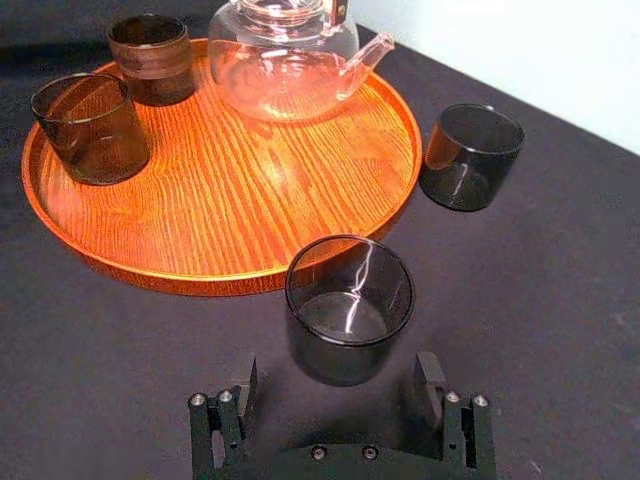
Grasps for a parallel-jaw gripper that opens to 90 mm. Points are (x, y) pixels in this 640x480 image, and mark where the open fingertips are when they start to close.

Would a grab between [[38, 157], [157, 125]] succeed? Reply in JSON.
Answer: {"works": true}

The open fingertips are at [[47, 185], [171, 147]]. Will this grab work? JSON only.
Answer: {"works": false, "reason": "slips"}

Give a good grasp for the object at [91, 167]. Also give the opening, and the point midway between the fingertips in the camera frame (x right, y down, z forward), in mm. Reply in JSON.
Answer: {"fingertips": [[35, 147], [151, 115]], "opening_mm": 87, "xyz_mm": [-177, -91, 306]}

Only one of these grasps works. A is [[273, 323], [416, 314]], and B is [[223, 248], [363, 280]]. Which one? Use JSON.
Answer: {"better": "A", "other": "finger_hits_object"}

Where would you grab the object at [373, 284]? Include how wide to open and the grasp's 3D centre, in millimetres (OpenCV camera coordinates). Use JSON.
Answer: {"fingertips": [[268, 296], [424, 329]], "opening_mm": 88, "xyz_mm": [13, 37, 220]}

